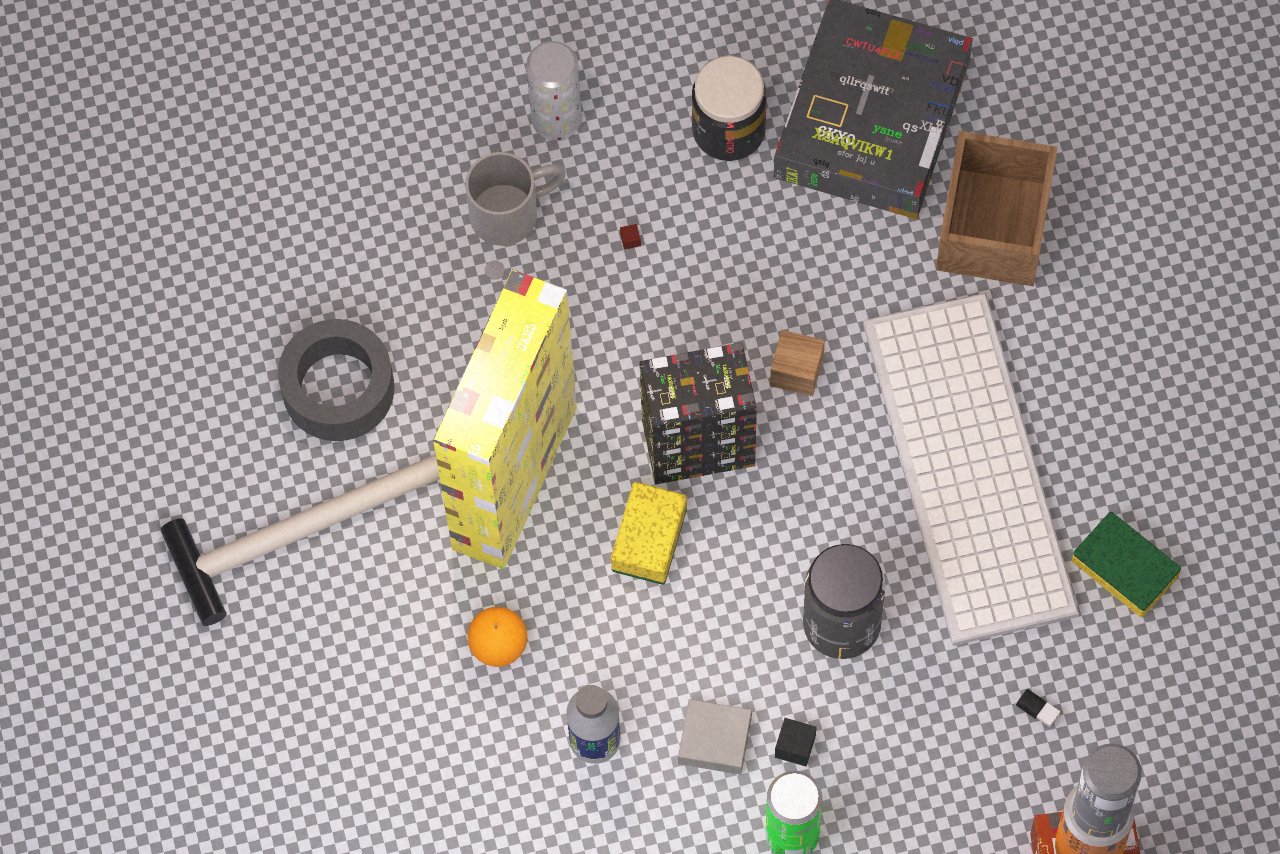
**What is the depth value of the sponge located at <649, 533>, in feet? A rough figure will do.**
14

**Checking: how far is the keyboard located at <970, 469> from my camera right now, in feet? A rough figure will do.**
14

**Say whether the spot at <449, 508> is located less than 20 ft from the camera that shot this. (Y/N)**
Y

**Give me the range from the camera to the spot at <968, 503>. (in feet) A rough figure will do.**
14

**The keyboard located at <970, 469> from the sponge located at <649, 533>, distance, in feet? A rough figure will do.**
1

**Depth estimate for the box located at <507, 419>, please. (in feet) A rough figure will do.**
13

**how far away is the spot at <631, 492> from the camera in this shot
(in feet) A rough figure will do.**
14

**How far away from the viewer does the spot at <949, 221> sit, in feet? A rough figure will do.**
14

